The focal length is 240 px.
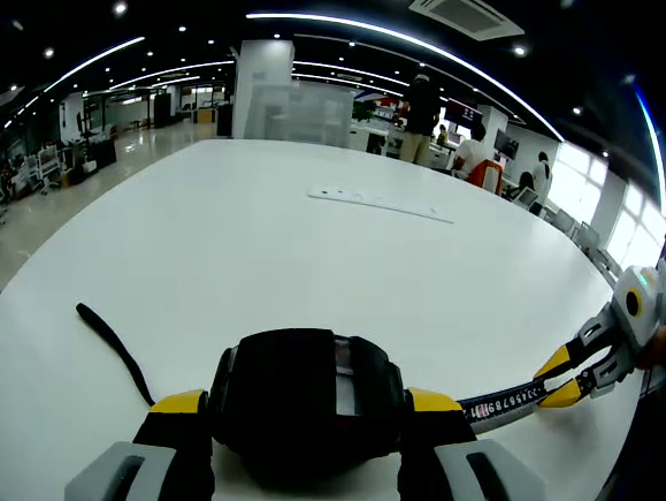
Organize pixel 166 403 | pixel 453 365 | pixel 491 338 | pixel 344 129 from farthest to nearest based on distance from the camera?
pixel 344 129 → pixel 491 338 → pixel 453 365 → pixel 166 403

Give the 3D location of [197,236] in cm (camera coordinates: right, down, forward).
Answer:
(-16.2, -2.0, 26.2)

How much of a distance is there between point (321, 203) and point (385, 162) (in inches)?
19.60

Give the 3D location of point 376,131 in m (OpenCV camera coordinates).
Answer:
(0.740, -1.982, 3.693)

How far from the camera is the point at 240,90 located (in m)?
4.26

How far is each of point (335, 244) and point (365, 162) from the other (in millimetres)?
517

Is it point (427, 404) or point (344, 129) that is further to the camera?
point (344, 129)

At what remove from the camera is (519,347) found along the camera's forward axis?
0.20 m

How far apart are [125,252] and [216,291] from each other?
0.484 ft

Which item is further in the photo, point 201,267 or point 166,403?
point 201,267

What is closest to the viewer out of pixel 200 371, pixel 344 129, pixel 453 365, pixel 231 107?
pixel 200 371

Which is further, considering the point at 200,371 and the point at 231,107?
the point at 231,107

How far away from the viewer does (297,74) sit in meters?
5.15

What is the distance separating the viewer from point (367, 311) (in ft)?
0.69

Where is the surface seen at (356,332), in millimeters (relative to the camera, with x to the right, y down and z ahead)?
(19, 66, 190)

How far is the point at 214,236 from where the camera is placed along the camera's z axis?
26.7 cm

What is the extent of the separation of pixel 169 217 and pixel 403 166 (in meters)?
0.75

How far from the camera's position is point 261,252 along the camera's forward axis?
0.840ft

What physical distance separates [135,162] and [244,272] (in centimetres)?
422.1

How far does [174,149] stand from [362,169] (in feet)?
13.09

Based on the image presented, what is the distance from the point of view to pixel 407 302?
232 millimetres

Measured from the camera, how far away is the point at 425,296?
0.799 ft

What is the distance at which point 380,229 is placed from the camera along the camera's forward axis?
1.148 ft
